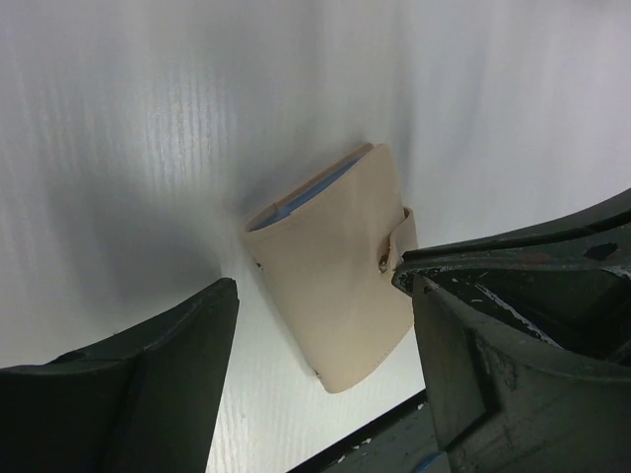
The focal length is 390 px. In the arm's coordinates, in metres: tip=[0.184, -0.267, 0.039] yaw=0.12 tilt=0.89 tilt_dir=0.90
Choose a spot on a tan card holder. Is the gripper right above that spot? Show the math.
Tan card holder: pixel (327, 258)
Going straight down, the gripper lands at: (304, 277)
Error right in the picture ~ 0.012 m
Error up in the picture ~ 0.006 m
Picture right, in the arm's axes = (cos(yaw), sin(yaw)) = (cos(0.12), sin(0.12)) = (0.993, 0.120)
Picture up, in the arm's axes = (-sin(yaw), cos(yaw)) = (-0.120, 0.993)
Move = error right * picture right + error up * picture up = 0.012 * (0.993, 0.120) + 0.006 * (-0.120, 0.993) = (0.011, 0.007) m
New position = tip + move = (0.184, -0.267) + (0.011, 0.007) = (0.195, -0.260) m
Length of the move = sqrt(0.011**2 + 0.007**2) = 0.013 m
Lined up (within 0.02 m)? 0.013 < 0.02, so yes
